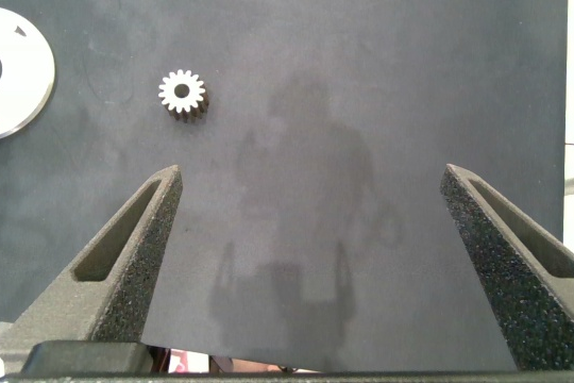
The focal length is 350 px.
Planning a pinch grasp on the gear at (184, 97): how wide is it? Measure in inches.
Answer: About 1.6 inches.
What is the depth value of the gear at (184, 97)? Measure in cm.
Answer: About 33.1 centimeters.
